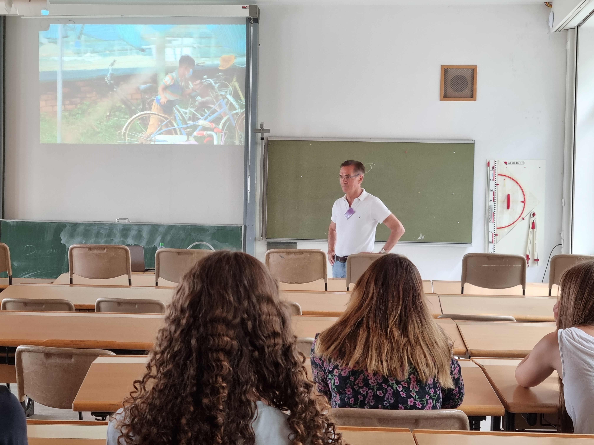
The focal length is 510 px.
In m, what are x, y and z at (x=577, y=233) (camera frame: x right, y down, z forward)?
(3.09, 0.12, 5.62)

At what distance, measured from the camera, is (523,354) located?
2.25 meters

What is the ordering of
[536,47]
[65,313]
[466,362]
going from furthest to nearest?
1. [536,47]
2. [65,313]
3. [466,362]

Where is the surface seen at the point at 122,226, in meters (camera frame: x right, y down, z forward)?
(-2.03, 0.04, 5.96)

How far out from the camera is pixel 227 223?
5973mm

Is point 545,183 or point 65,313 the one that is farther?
point 545,183

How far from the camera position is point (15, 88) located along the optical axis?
6055 mm

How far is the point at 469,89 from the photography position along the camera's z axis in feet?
18.8

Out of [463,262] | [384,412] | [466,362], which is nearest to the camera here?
[384,412]

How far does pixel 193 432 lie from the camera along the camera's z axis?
90 cm

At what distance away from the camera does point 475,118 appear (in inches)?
227

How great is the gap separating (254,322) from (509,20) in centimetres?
582

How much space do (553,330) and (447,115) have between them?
364cm

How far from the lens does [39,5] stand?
166 inches

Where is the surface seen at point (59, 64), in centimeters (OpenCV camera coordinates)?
(-278, -186, 600)

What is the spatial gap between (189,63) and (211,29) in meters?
0.46

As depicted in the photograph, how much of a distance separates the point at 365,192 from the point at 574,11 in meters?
2.80

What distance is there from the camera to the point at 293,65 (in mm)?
5832

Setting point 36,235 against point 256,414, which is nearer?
point 256,414

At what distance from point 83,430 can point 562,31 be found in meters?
6.11

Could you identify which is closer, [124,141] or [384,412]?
[384,412]

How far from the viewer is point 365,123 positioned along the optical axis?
583cm

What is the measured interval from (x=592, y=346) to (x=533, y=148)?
472cm
